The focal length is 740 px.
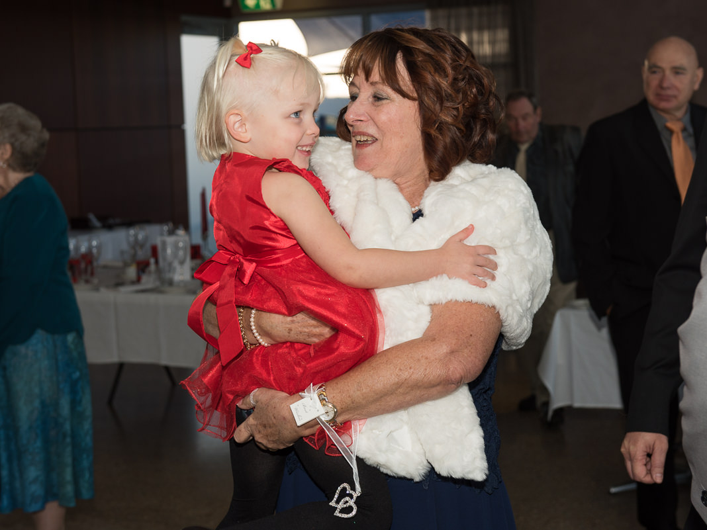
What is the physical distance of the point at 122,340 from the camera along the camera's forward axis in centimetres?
431

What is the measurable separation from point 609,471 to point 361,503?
9.87 feet

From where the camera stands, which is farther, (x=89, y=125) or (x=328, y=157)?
(x=89, y=125)

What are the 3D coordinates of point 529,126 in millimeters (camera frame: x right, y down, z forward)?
(1218, -955, 5137)

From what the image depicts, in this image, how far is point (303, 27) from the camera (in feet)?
32.1

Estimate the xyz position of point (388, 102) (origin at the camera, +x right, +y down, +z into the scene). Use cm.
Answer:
(8, -36, 164)

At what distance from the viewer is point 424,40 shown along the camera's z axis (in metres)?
1.61

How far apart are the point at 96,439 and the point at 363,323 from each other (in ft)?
12.3

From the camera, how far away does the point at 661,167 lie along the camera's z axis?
3304 mm

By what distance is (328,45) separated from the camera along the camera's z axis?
9.65 metres

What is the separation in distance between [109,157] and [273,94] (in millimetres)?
7090

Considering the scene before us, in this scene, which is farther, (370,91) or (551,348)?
(551,348)

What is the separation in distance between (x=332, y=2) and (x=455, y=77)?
336 inches

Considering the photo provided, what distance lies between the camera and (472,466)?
1413 millimetres

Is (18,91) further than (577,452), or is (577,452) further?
(18,91)

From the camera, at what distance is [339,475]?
4.63ft

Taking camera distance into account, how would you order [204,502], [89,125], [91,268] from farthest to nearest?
1. [89,125]
2. [91,268]
3. [204,502]

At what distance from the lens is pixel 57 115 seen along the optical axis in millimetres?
7665

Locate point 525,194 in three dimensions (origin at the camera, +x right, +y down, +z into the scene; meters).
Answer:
(0.35, -0.14, 1.54)

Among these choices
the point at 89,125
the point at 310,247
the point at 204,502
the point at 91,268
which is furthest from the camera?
the point at 89,125

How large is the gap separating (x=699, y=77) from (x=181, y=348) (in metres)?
3.00

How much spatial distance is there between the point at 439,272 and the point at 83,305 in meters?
3.35

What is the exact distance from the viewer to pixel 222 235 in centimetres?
165
